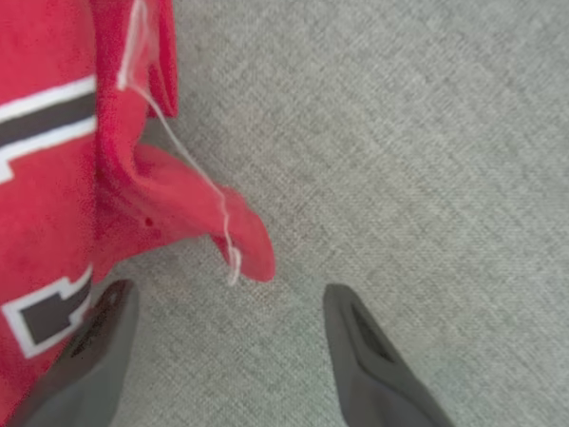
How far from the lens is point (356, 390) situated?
0.270 ft

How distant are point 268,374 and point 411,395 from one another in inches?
2.44

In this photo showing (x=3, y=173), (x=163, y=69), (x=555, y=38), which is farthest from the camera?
(x=555, y=38)

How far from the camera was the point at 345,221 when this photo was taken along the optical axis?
0.130 metres

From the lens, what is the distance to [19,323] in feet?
0.243

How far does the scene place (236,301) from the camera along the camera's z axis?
128 millimetres

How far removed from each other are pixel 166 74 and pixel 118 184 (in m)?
0.040

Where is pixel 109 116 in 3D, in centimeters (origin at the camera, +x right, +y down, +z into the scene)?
(-3.1, -1.7, 8.0)

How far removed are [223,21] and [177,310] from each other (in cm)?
7.8

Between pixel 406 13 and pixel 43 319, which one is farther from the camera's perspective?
pixel 406 13

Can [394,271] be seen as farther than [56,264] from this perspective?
Yes

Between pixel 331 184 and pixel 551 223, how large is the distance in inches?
2.42

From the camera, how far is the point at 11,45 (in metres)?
0.065

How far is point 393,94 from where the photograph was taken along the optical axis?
0.424ft

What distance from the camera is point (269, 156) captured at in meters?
0.126

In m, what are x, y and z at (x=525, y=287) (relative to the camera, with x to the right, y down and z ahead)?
(0.066, 0.021, 0.139)

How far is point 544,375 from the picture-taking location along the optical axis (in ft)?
0.467

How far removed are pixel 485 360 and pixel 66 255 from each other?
0.391ft

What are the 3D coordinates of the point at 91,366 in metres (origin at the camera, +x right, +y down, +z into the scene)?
(-0.033, 0.027, 0.075)

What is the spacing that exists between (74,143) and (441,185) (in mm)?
97

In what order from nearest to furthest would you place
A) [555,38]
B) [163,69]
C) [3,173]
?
[3,173] → [163,69] → [555,38]

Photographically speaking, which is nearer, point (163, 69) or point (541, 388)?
point (163, 69)

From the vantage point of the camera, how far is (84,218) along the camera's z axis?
0.253ft
